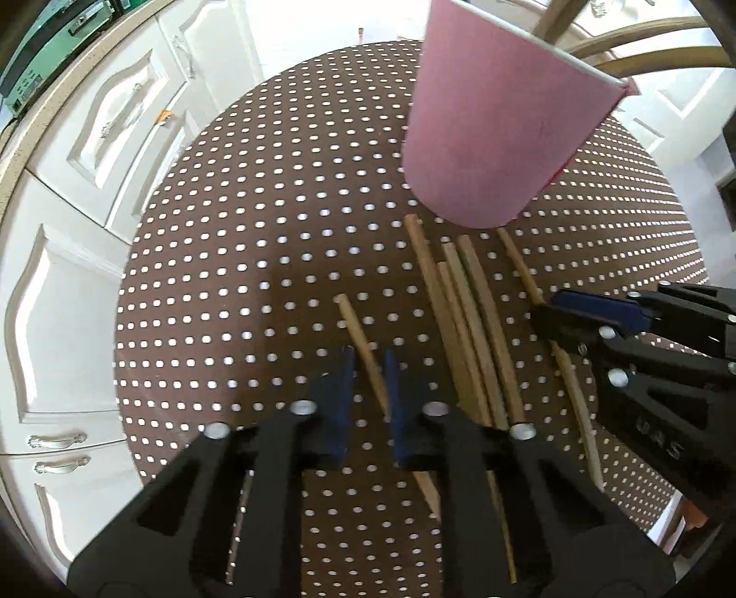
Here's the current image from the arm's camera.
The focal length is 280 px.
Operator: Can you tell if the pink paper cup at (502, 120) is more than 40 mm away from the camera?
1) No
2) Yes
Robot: 2
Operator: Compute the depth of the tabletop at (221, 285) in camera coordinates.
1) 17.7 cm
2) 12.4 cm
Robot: 2
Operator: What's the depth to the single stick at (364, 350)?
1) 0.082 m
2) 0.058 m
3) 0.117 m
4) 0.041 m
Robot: 3
